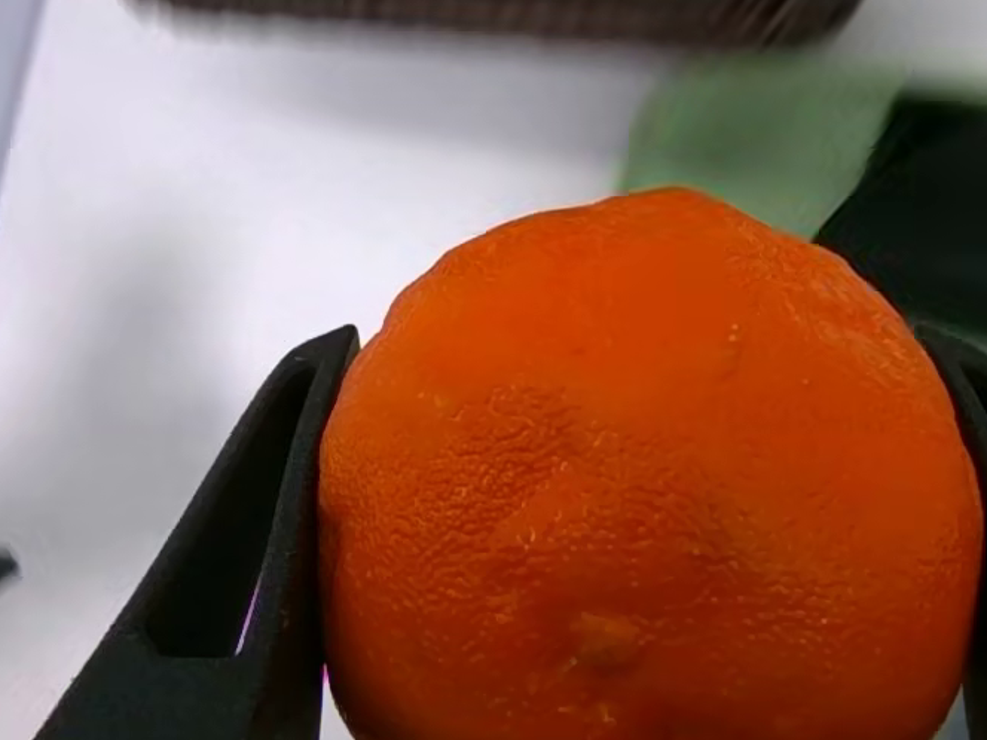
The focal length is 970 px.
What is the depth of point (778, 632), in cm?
7.7
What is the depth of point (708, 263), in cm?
8.9
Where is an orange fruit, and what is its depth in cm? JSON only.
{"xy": [651, 538], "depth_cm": 7.7}
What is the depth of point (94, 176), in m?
0.540
